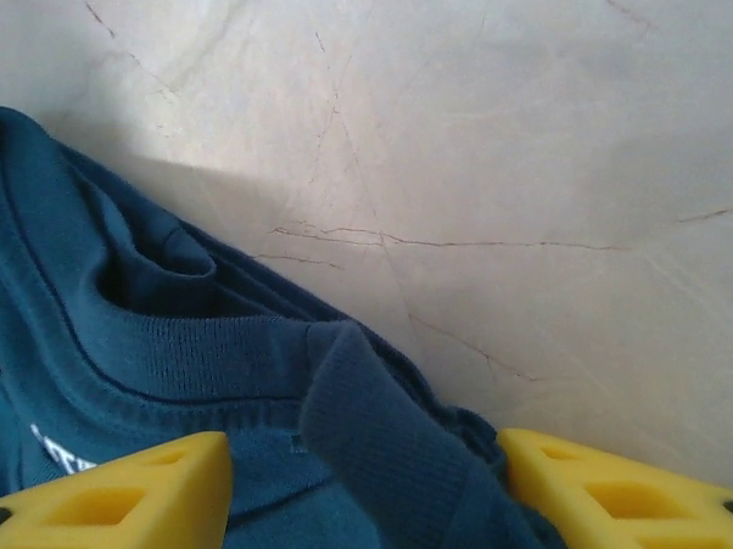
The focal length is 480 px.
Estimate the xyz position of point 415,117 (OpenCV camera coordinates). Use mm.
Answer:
(10, -31, 94)

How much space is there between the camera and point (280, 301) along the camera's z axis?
11.2 cm

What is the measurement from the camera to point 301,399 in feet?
0.309

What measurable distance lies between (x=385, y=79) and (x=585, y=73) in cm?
3.7

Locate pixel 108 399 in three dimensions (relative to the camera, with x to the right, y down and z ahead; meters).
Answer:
(-0.054, 0.026, 0.098)

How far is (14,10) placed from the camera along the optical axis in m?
0.161

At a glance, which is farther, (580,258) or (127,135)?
(127,135)

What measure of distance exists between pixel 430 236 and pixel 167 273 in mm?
59

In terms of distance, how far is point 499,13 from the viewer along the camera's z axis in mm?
84

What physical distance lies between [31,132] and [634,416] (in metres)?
0.156

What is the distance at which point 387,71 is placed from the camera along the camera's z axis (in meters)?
0.095

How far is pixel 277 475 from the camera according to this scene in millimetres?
100

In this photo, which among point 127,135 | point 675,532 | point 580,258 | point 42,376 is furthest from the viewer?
point 127,135

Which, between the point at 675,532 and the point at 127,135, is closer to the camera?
the point at 675,532

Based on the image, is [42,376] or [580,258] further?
[42,376]

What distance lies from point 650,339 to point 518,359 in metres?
0.022

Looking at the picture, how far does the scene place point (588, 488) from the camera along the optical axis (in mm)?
69

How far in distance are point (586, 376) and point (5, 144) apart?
0.506 feet

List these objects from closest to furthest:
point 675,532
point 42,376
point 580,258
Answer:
1. point 675,532
2. point 580,258
3. point 42,376

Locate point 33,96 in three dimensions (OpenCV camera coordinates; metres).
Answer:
(-0.116, -0.062, 0.162)

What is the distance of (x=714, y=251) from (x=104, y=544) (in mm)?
93

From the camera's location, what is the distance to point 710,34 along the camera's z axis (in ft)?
0.230

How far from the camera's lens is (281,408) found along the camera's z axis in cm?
9.5
